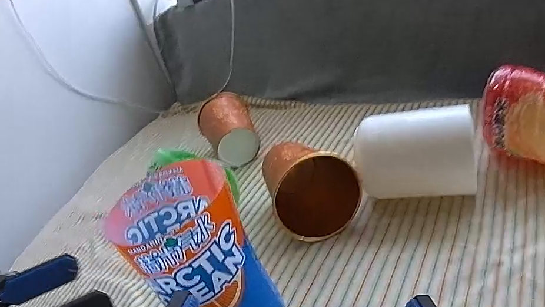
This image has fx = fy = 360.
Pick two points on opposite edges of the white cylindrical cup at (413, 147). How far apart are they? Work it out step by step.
Physical span: about 6.6 cm
Opposite edges: (411, 111), (417, 196)
Apparent span = sqrt((417 - 411)^2 + (196 - 111)^2) = 85 px
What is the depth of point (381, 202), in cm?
30.0
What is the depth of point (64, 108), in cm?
52.4
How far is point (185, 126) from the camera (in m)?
0.578
